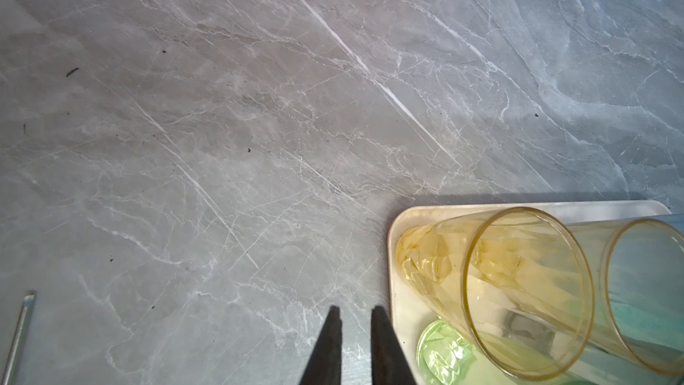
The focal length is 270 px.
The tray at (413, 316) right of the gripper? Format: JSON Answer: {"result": true}
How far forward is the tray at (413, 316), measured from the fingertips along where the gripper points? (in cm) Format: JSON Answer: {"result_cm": 11.7}
